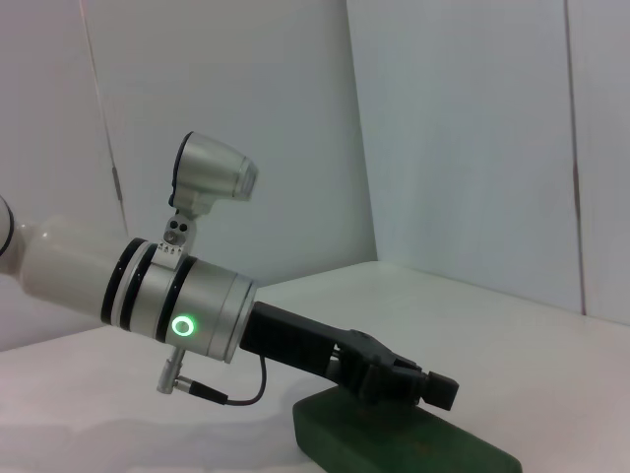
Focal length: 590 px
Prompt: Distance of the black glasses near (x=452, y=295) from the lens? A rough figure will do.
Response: I don't see any black glasses in this image.

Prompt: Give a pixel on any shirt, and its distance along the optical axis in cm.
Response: This photo doesn't show any shirt.

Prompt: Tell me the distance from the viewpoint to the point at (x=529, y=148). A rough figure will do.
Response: 61 cm

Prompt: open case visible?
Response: No

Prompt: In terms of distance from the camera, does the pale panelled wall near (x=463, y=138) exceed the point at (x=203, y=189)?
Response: Yes

